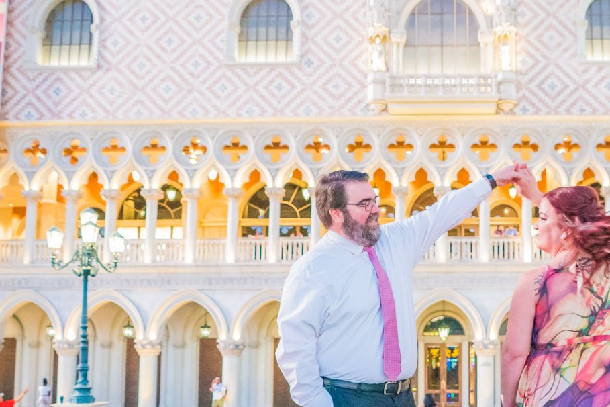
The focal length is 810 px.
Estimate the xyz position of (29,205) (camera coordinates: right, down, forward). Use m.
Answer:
(-7.60, 0.10, 24.68)

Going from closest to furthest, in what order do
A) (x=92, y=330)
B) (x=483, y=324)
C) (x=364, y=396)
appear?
(x=364, y=396) → (x=483, y=324) → (x=92, y=330)

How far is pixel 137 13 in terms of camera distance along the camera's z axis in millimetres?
24759

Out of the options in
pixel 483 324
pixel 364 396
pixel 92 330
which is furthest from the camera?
pixel 92 330

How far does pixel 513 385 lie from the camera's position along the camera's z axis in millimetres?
3128

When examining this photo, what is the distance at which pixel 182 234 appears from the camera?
2611 centimetres

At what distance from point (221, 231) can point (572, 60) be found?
11922mm

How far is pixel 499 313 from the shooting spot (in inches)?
857

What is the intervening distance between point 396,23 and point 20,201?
13.3 m

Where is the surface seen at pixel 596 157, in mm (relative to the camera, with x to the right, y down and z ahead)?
(8095, -1306, 21700)

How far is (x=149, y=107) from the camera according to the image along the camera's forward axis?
24.2m

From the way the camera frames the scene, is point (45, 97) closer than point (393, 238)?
No

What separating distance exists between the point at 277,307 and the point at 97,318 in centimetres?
532

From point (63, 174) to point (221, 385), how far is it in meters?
7.51

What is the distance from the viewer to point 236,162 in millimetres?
23714

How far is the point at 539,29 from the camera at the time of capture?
22318mm

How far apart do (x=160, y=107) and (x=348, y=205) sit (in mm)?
21381

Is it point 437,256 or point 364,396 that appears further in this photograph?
point 437,256

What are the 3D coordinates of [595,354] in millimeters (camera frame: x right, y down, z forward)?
(1108, 578, 2955)

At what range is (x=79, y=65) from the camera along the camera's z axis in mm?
24824

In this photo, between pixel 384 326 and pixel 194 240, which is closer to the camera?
pixel 384 326

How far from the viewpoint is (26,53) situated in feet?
82.5

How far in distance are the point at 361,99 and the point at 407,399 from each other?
2004 centimetres
